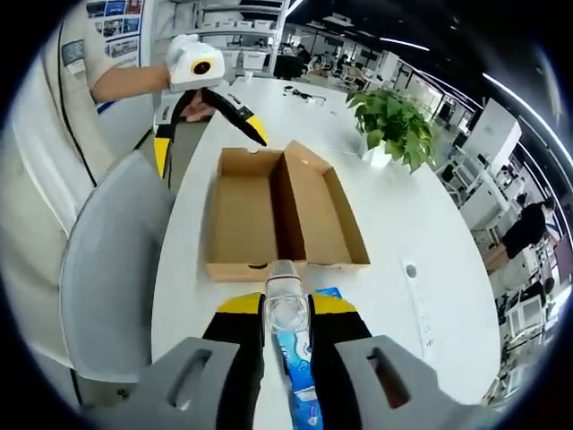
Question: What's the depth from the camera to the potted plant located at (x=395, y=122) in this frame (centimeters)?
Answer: 49 centimeters

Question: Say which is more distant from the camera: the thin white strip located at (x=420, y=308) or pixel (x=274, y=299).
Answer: The thin white strip located at (x=420, y=308)

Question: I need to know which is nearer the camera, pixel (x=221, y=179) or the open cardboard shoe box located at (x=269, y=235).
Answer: The open cardboard shoe box located at (x=269, y=235)

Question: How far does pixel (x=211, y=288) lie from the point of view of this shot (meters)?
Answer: 0.31 meters

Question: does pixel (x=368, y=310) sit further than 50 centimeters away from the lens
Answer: Nope

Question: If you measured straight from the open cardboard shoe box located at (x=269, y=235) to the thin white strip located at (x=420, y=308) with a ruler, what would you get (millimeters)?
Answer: 424 millimeters

